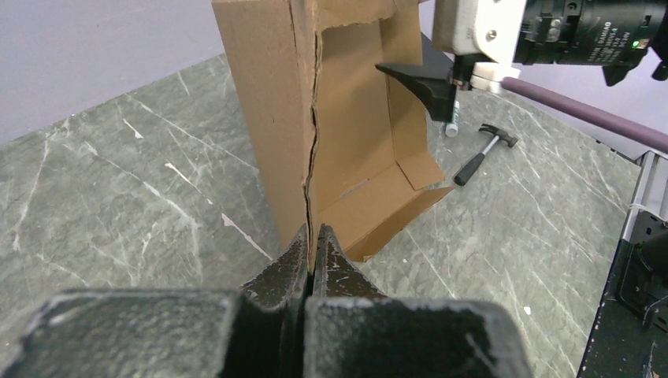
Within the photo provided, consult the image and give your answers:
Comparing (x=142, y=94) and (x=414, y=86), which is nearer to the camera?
(x=414, y=86)

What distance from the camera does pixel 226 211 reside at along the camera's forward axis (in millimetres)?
432

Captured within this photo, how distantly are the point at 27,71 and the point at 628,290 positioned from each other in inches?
32.30

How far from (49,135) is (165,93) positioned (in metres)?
0.165

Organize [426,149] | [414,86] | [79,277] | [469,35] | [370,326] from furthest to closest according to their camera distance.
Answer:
1. [426,149]
2. [79,277]
3. [414,86]
4. [469,35]
5. [370,326]

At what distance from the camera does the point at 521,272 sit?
1.468 ft

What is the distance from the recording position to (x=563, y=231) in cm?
49.9

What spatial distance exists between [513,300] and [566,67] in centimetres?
50.8

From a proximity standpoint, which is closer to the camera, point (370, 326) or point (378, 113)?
point (370, 326)

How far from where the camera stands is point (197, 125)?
50.9 cm

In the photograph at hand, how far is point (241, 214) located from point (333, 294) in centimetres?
37.4

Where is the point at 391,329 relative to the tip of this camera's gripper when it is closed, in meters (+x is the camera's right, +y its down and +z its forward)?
(0.012, -0.004, -0.117)

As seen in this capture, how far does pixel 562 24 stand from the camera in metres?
0.235

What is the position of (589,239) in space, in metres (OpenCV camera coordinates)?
(0.381, 0.071, 0.500)

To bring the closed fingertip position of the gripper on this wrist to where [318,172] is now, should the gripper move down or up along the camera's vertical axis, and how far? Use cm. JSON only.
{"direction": "up", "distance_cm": 4.0}

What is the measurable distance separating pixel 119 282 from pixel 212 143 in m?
0.219

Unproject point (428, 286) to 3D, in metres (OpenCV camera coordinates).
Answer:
(0.117, 0.116, 0.415)

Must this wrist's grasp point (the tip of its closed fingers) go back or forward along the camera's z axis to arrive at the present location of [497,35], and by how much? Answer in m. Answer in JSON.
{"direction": "forward", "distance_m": 0.046}

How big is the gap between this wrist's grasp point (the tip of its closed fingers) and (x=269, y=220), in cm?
29.4

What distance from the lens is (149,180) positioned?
1.441ft

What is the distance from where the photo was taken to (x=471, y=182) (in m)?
0.530

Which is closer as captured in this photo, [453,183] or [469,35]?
[469,35]

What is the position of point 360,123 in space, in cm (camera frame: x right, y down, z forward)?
(3.4, -8.5, 42.4)

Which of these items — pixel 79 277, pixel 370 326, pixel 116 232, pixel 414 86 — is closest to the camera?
pixel 370 326

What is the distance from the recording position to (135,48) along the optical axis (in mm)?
501

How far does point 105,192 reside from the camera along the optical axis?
41.9cm

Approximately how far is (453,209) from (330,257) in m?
0.426
